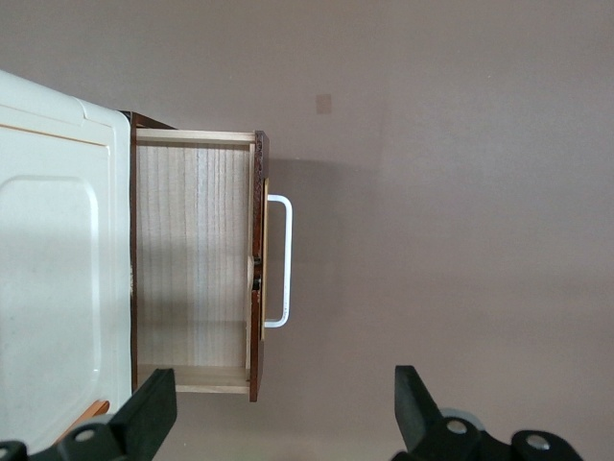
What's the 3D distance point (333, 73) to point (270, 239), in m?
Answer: 0.280 meters
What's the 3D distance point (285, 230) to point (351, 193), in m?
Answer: 0.124 meters
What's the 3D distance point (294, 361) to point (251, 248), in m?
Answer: 0.296 meters
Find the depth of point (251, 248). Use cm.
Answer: 43.9 centimeters
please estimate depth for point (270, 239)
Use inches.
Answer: 24.2 inches
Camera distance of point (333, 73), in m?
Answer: 0.575 meters
